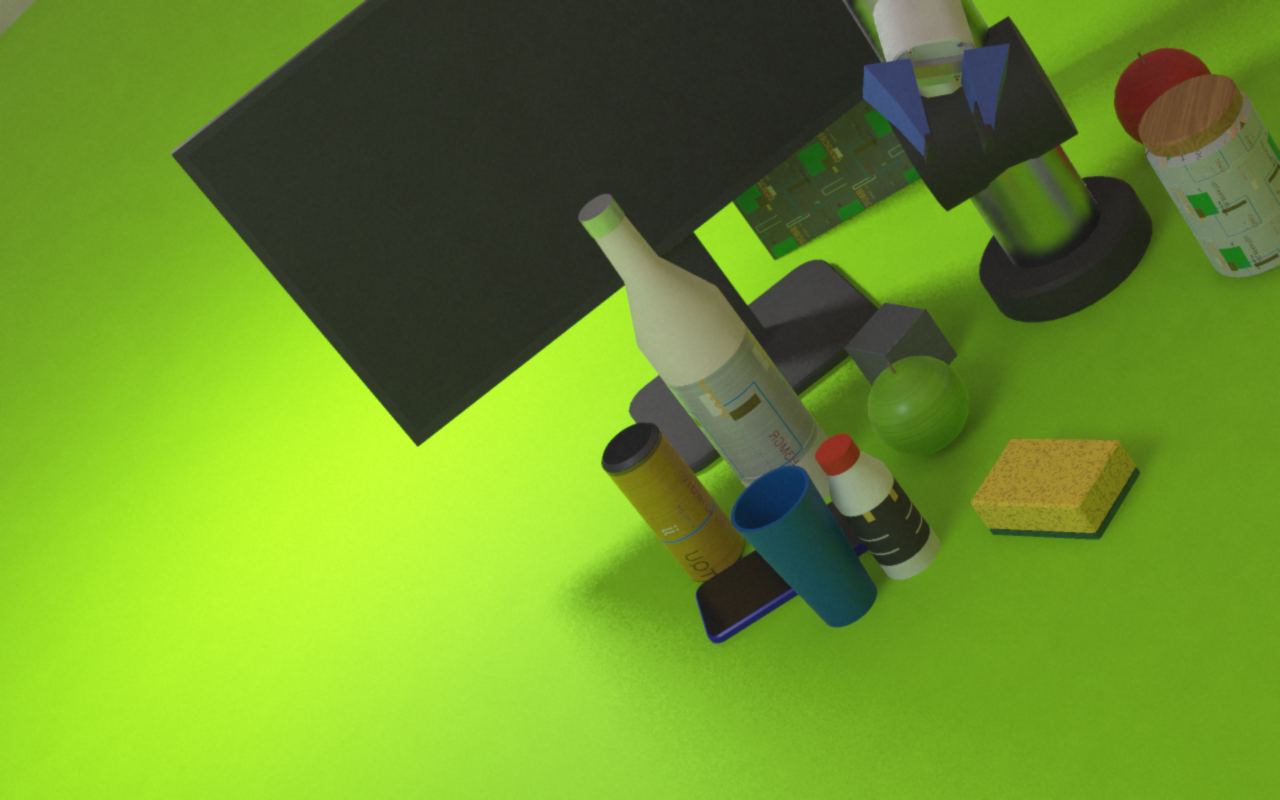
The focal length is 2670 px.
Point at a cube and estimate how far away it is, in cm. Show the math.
Position in the image: (897, 339)
Edge pixels: (863, 372), (934, 321)
Size in the image = sqrt((934 - 863)^2 + (372 - 321)^2) = 87 px
Actual size: about 7.1 cm
Depth = focal length * actual size / size in the image = 2670 * 7.1 / 87 = 217.9 cm
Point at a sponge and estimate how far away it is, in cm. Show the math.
Position in the image: (1055, 488)
Edge pixels: (980, 486), (1129, 490)
Size in the image = sqrt((1129 - 980)^2 + (490 - 486)^2) = 149 px
Actual size: about 10.8 cm
Depth = focal length * actual size / size in the image = 2670 * 10.8 / 149 = 193.5 cm
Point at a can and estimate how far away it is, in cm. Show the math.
Position in the image: (672, 501)
Edge pixels: (619, 433), (725, 567)
Size in the image = sqrt((725 - 619)^2 + (567 - 433)^2) = 171 px
Actual size: about 13.6 cm
Depth = focal length * actual size / size in the image = 2670 * 13.6 / 171 = 212.4 cm
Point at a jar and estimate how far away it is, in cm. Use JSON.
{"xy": [1218, 171], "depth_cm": 192.0}
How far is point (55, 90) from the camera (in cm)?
417.2
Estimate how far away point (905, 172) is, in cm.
237.6
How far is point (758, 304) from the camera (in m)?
2.359
